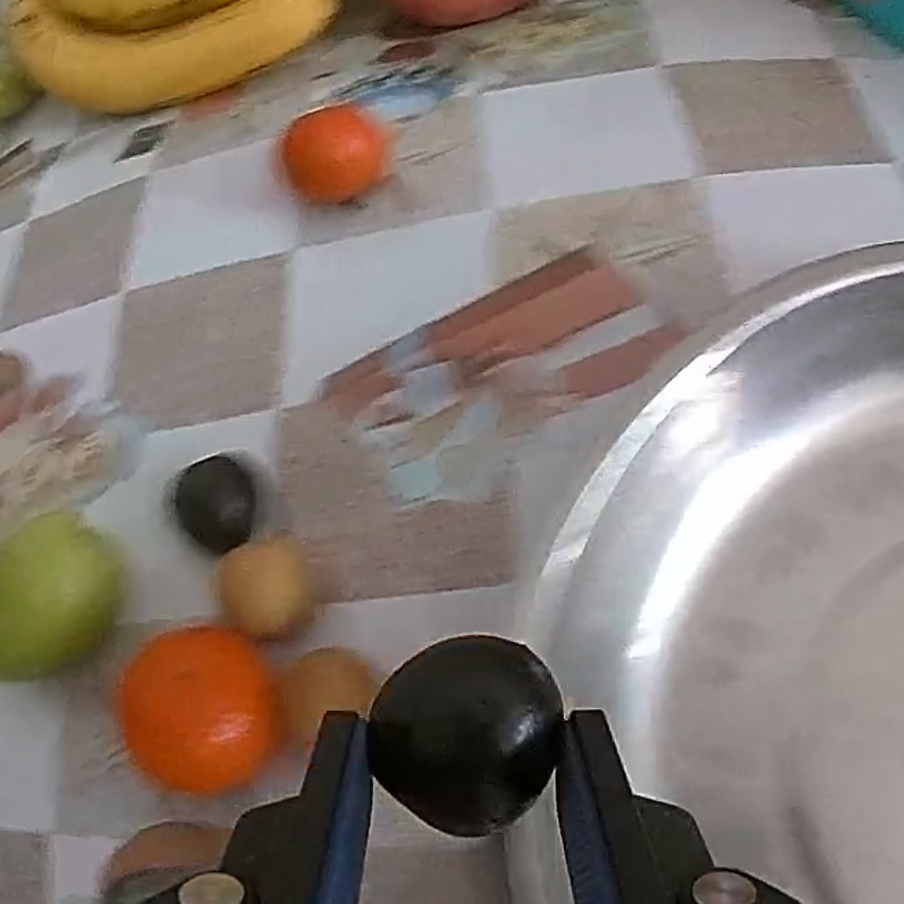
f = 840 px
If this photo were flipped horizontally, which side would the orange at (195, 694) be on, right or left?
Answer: right
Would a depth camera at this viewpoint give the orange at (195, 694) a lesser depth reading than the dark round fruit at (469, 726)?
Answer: no
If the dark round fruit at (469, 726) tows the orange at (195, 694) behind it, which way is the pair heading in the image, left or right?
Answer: right
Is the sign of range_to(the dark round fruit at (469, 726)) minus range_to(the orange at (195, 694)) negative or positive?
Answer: negative
